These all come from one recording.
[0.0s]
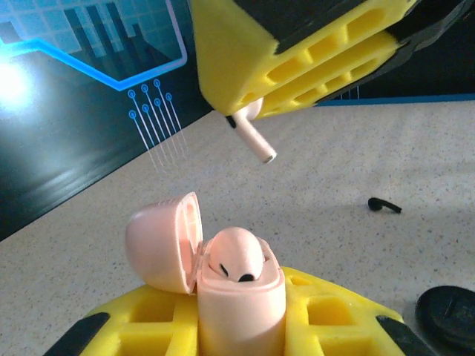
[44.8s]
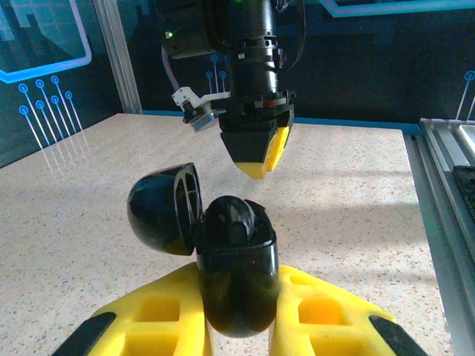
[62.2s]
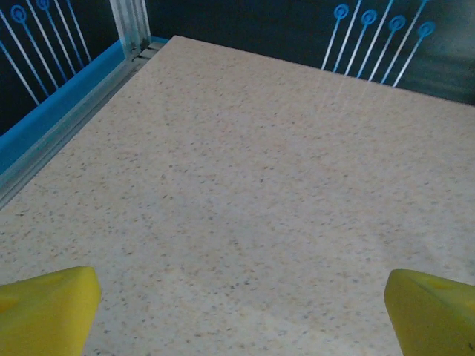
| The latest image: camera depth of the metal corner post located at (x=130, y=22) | 47.5 cm |
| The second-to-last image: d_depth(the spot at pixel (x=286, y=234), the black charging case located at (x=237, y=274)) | 26.5 cm |
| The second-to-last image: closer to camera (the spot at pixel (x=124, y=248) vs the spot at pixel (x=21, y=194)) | the spot at pixel (x=124, y=248) |
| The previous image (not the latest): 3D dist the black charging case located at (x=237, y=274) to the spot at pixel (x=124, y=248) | 30.1 cm |
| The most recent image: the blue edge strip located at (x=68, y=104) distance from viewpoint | 40.7 cm |
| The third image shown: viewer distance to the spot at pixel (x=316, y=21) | 40.9 cm |
